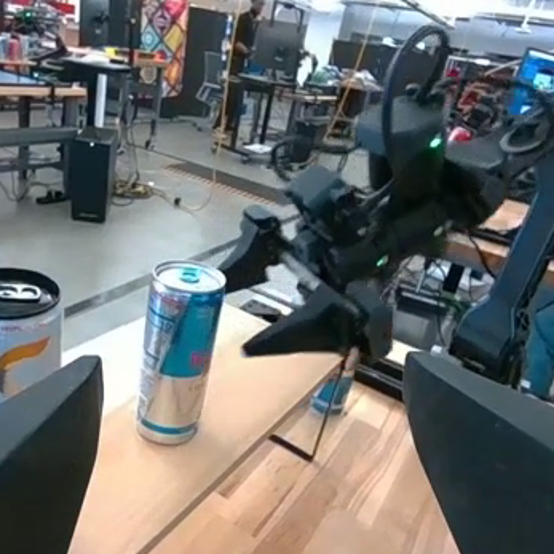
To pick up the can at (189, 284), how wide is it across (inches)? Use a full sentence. The can at (189, 284) is approximately 1.8 inches in width.
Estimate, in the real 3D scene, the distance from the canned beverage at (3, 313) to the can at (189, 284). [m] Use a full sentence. From the canned beverage at (3, 313) to the can at (189, 284) it is 0.130 meters.
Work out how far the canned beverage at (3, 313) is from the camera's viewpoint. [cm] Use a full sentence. In camera coordinates, the canned beverage at (3, 313) has a depth of 24.1 centimeters.
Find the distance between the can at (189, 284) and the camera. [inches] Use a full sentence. Measured from the camera, the can at (189, 284) is 13.3 inches away.
